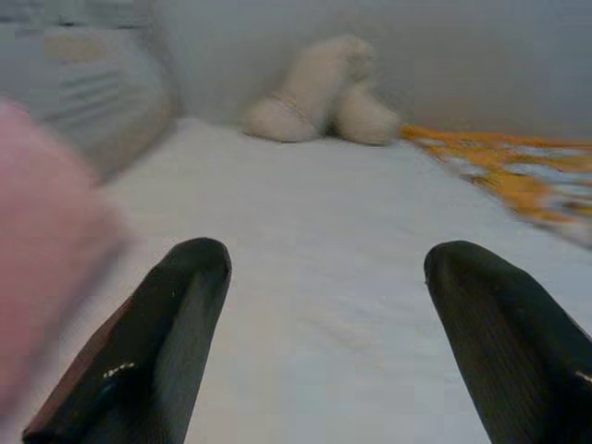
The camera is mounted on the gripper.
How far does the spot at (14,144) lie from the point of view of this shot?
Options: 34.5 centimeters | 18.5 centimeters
34.5 centimeters
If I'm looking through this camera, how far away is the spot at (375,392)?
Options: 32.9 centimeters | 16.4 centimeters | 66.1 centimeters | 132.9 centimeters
32.9 centimeters
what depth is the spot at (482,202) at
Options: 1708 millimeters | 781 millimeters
781 millimeters
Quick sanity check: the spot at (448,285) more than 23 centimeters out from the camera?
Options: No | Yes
No
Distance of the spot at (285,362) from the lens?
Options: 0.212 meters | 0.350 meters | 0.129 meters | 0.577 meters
0.350 meters
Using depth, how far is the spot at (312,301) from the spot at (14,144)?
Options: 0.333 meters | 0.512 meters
0.333 meters
